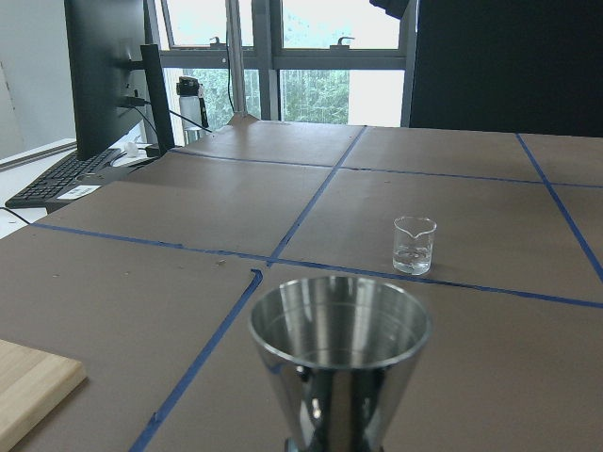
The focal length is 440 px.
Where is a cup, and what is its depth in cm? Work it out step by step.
Position in the image: (413, 256)
Edges: (394, 243), (431, 247)
Size in the image = sqrt((431 - 394)^2 + (247 - 243)^2) = 37 px
True size ≈ 4.4 cm
Distance from the camera = focal length * true size / size in the image = 440 * 4.4 / 37 = 52.3 cm
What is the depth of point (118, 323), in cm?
45.5
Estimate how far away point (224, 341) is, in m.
0.428
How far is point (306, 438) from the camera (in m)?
0.178
